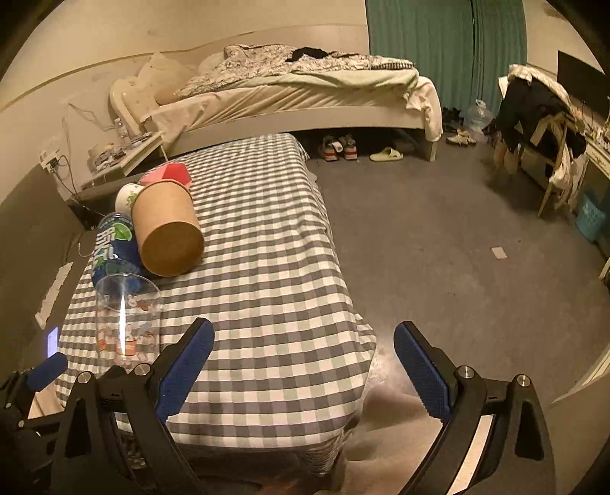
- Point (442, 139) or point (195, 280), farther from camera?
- point (442, 139)
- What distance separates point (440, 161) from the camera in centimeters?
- 142.1 centimetres
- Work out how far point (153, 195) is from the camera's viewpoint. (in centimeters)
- 22.0 centimetres
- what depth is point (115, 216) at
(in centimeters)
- 23.0 centimetres
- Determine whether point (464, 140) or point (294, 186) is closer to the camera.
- point (294, 186)
